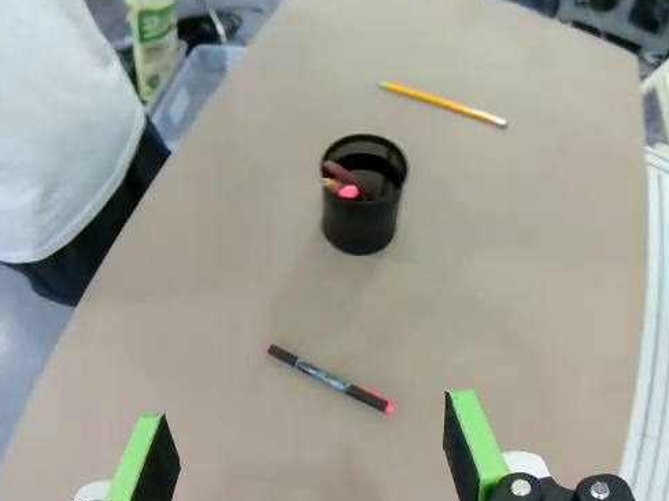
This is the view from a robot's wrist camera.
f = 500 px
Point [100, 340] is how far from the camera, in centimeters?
Around 48.1 centimeters.
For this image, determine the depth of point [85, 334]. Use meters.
Roughly 0.483 meters from the viewpoint.
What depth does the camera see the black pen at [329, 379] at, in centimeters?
Somewhere near 45.9 centimeters.
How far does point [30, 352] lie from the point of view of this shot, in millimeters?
It's about 1432 millimeters away.
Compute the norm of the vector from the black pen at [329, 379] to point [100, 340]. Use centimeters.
Just about 24.5 centimeters.
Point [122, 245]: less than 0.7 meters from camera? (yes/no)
yes
